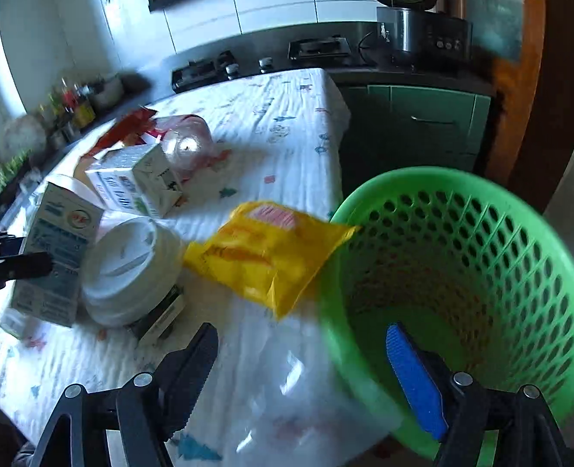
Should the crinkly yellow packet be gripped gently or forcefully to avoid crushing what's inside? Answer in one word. Gently
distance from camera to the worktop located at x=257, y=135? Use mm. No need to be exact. 329
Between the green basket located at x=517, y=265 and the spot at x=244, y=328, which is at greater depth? green basket located at x=517, y=265
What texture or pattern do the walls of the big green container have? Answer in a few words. Rows of small holes
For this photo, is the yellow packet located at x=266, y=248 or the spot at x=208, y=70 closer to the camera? yellow packet located at x=266, y=248
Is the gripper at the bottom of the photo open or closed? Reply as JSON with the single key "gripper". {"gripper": "open"}
